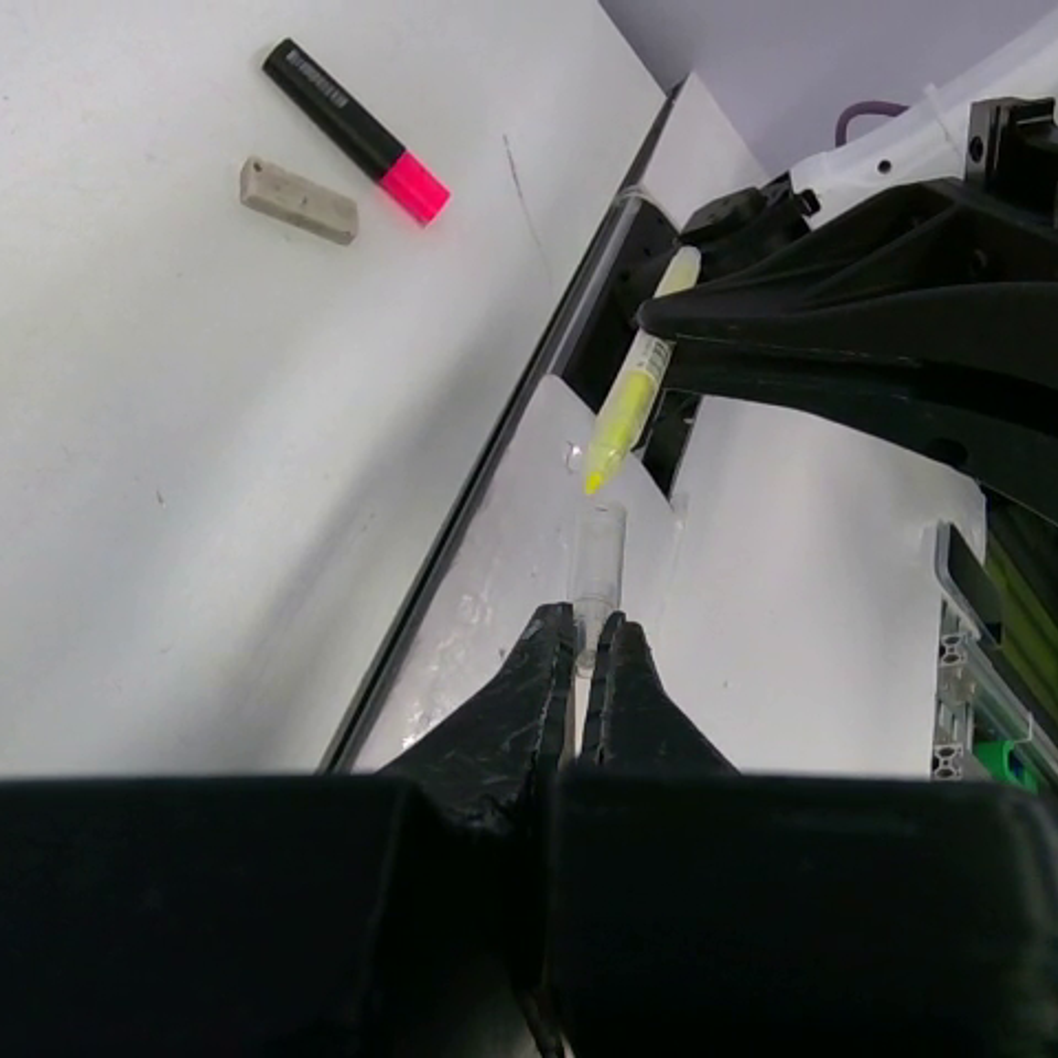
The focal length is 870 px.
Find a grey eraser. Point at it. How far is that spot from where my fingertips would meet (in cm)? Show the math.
Where the fingertips would meet: at (590, 633), depth: about 14.9 cm
Grey eraser: at (270, 188), depth: about 39.2 cm
Forward = object depth - fingertip depth = 39.2 - 14.9 = 24.3 cm
Right of the fingertips: about -15.6 cm
Down from the fingertips: about -17.6 cm
Distance = sqrt(forward^2 + right^2 + down^2) = sqrt(24.3^2 + (-15.6)^2 + (-17.6)^2) = 33.8 cm
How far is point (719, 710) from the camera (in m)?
0.56
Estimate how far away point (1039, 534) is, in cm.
411.9
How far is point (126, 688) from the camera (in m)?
0.31
